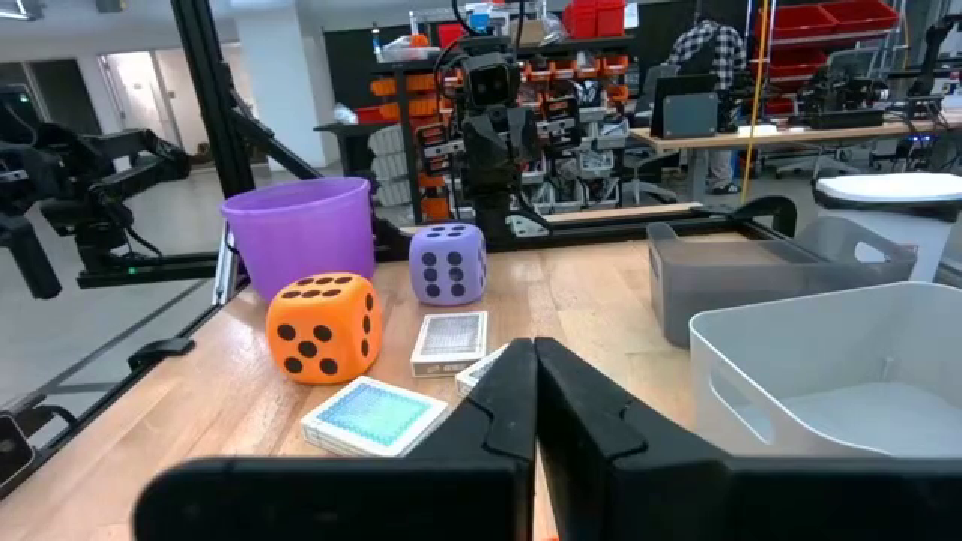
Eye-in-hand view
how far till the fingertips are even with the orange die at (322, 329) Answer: ~27.5 cm.
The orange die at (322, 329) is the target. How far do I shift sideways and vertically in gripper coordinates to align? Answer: Left: 14.8 cm; down: 13.4 cm.
